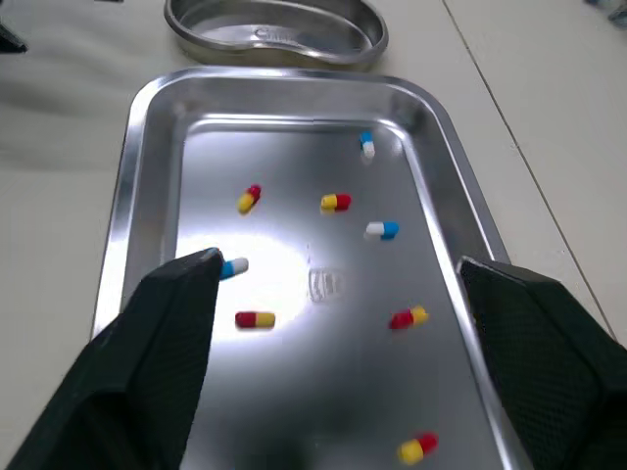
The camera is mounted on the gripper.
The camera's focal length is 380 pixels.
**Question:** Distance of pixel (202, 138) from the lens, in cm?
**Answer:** 25.7 centimetres

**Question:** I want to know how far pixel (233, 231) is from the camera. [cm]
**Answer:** 22.6 centimetres

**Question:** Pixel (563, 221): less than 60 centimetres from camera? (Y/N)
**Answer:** Y

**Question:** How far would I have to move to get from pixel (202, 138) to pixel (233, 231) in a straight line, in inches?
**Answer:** 3.0 inches

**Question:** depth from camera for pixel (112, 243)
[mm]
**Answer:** 184 millimetres

